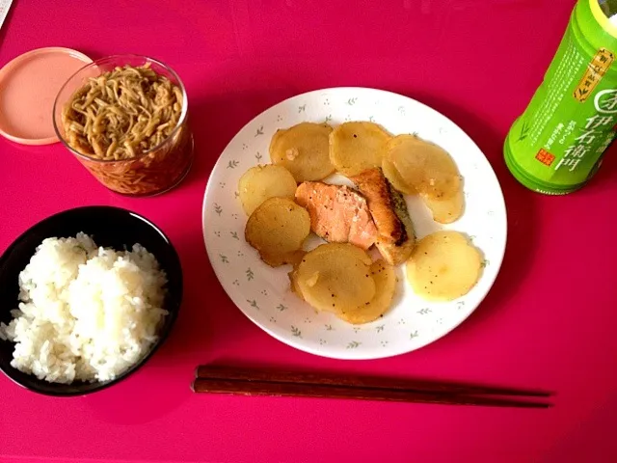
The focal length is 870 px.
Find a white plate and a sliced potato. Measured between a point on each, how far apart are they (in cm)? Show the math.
White plate: at (275, 285), depth ≈ 56.1 cm
Sliced potato: at (443, 266), depth ≈ 55.6 cm
Difference in the image plane ≈ 10.9 cm
Depth difference = 56.1 - 55.6 = 0.5 cm
Straight-line distance = √(difference in the image plane² + depth difference²) = √(10.9² + 0.5²) = 10.9 cm
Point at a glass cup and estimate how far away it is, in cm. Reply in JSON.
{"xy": [146, 163], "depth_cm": 55.6}
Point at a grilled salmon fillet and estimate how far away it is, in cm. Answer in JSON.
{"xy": [387, 216], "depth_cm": 55.8}
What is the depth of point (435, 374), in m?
0.543
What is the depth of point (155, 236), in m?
0.540
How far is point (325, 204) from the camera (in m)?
0.569
